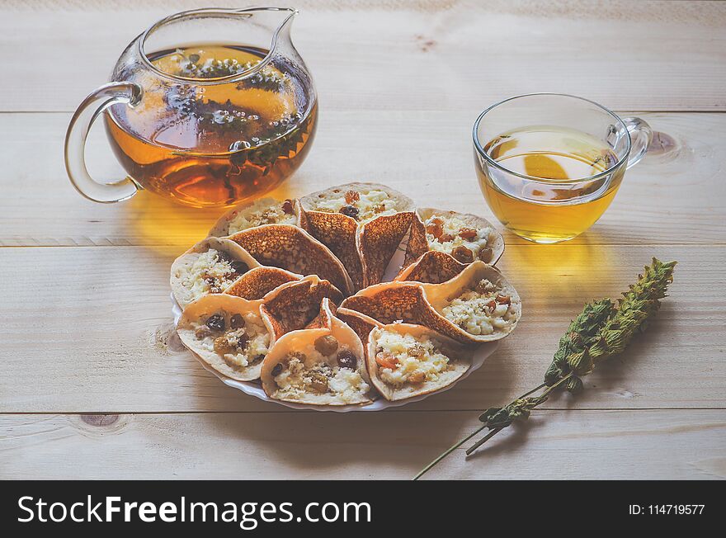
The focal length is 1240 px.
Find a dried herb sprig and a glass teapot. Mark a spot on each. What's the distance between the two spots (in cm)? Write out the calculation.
Dried herb sprig: pixel (582, 349), depth: about 74.2 cm
Glass teapot: pixel (201, 109), depth: about 80.2 cm
Offset across the image: about 27.9 cm
Depth offset = 80.2 - 74.2 = 6.0 cm
Distance = sqrt(offset across the image^2 + depth offset^2) = sqrt(27.9^2 + 6.0^2) = 28.5 cm
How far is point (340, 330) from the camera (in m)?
0.725
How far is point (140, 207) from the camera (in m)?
0.877
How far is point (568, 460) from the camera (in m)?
0.706
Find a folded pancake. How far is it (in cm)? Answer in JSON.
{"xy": [447, 304], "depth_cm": 75.3}
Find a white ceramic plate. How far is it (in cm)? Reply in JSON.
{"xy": [344, 408], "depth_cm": 69.8}
